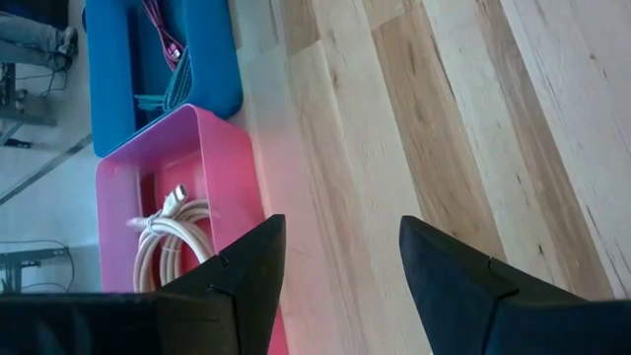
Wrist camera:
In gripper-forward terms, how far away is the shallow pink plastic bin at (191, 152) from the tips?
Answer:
~25.7 cm
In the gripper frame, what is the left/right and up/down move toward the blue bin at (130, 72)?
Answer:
26.2 cm to the left; 4.6 cm up
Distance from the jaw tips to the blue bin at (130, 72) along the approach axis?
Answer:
~35.0 cm
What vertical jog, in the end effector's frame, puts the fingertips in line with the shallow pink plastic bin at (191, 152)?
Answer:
3.9 cm down
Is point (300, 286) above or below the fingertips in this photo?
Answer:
below
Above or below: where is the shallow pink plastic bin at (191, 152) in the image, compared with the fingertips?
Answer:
above
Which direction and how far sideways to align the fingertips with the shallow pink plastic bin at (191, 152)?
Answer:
15.5 cm to the left
